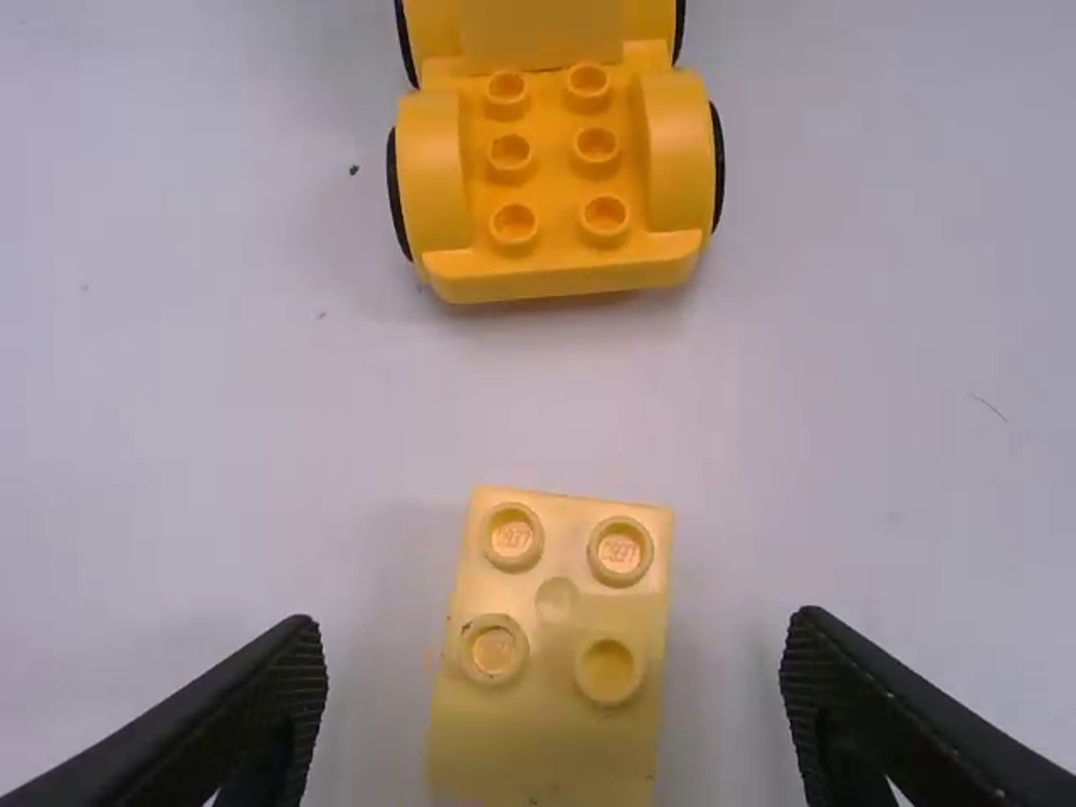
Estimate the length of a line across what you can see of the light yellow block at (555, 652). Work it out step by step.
Physical size ≈ 3.0 cm
Edge pixels: (445, 642), (662, 662)
Size in the image = √((662 - 445)² + (662 - 642)²) = 218 px
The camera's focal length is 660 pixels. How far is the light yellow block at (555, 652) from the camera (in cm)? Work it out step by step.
Depth = focal length × physical size / size in the image = 660 × 3.0 / 218 = 9.1 cm
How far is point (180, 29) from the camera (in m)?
0.168
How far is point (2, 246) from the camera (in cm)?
14.5
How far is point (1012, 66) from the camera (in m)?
0.153
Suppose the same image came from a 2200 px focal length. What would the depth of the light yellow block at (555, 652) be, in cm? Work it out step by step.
Depth = focal length × physical size / size in the image = 2200 × 3.0 / 218 = 30.3 cm
